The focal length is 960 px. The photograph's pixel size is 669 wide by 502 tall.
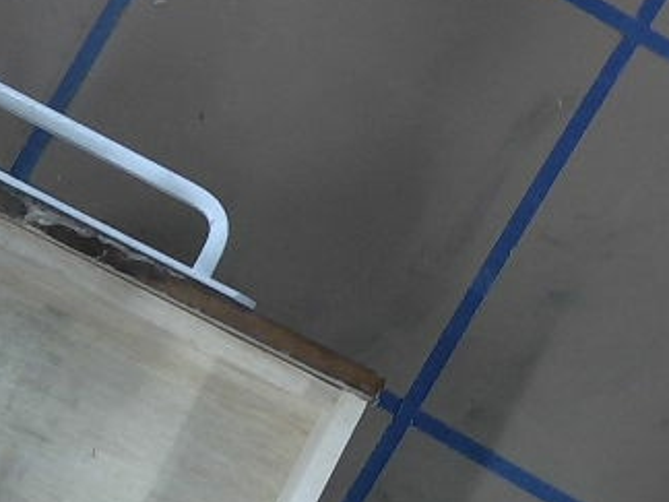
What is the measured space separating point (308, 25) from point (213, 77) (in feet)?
0.19

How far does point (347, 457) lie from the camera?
20.20 inches

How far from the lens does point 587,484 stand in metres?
0.52

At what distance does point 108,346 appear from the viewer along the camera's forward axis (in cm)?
39.9

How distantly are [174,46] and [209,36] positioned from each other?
0.02m

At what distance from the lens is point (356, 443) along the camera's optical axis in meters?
0.51

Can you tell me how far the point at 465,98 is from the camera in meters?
0.52

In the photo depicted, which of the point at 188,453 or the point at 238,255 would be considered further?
the point at 238,255

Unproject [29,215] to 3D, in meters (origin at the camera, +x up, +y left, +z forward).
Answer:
(0.012, 0.106, 0.335)

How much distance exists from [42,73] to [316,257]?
174 mm

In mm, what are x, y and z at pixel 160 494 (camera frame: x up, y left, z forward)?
(-101, 73, 393)

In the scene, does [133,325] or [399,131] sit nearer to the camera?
[133,325]

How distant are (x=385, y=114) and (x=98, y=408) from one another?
0.22 metres

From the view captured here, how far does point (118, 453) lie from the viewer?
394mm

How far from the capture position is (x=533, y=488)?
51.5cm

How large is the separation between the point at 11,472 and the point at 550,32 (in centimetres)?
34.7

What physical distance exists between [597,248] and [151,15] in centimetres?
26.7

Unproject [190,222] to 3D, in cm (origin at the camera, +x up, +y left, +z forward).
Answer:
(1.5, 7.6, 51.3)

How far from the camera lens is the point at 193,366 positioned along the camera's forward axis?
1.319ft

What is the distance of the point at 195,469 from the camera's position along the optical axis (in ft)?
1.30

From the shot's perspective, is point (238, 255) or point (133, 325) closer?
point (133, 325)
